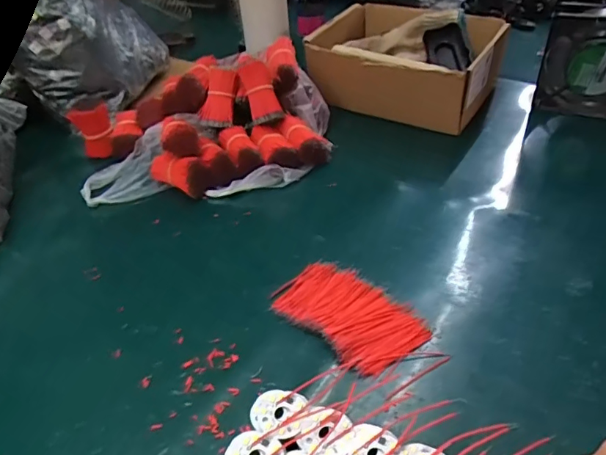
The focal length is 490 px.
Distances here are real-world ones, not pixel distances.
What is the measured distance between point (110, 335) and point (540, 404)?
1.045 ft

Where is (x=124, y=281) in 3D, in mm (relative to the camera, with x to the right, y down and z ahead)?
(-159, 48, 439)

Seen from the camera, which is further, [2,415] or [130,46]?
[130,46]

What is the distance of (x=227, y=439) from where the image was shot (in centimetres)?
32.0

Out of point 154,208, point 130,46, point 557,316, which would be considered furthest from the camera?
point 130,46

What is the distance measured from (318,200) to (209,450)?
27.6 cm

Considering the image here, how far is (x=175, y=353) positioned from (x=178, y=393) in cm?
3.6

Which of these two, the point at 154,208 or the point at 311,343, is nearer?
the point at 311,343

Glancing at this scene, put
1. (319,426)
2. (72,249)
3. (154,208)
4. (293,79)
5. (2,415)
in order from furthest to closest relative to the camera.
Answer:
(293,79) > (154,208) > (72,249) > (2,415) > (319,426)

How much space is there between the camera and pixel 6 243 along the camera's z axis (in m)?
0.487

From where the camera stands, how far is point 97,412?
34.4 centimetres

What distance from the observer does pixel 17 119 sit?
1.817 feet

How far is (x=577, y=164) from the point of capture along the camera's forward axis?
567 millimetres

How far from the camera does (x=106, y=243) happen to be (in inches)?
18.76

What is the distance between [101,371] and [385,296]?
8.88 inches

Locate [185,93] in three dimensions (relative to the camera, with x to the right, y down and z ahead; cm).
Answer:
(-13.5, -15.5, 57.1)

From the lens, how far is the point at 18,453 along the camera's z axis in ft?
1.053

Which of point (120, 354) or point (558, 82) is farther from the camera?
point (558, 82)

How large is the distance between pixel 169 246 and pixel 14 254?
150 millimetres

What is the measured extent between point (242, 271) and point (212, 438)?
15.6 cm

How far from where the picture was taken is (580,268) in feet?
1.381

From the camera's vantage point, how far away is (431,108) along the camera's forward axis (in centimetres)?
58.7

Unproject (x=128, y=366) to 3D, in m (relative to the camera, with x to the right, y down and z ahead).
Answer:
(-0.131, 0.104, 0.370)
